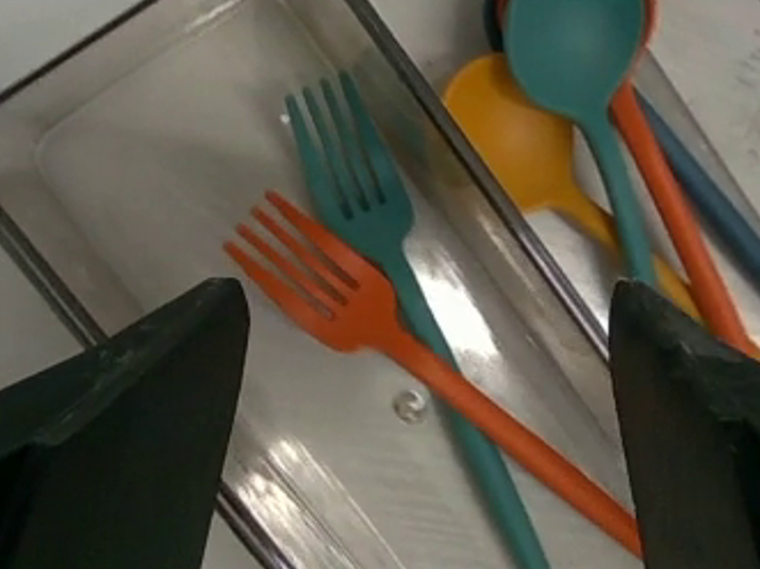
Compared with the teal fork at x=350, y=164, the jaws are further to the right in the image.
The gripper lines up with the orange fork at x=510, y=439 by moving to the right.
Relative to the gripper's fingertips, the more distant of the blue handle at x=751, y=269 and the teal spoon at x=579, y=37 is the blue handle.
